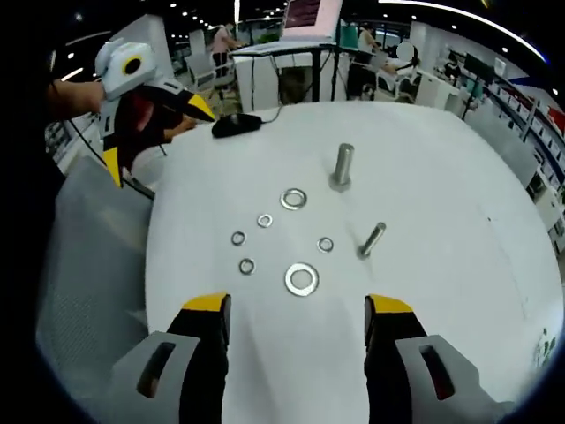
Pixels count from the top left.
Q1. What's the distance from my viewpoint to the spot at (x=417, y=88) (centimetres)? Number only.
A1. 209.3

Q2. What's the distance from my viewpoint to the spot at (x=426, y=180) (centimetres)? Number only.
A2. 26.5

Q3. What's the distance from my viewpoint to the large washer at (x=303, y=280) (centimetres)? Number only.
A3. 18.4

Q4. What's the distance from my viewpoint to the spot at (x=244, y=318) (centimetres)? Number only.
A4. 16.2

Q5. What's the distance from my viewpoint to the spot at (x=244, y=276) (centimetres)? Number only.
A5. 18.8

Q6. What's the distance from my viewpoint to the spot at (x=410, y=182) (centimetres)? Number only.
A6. 26.1

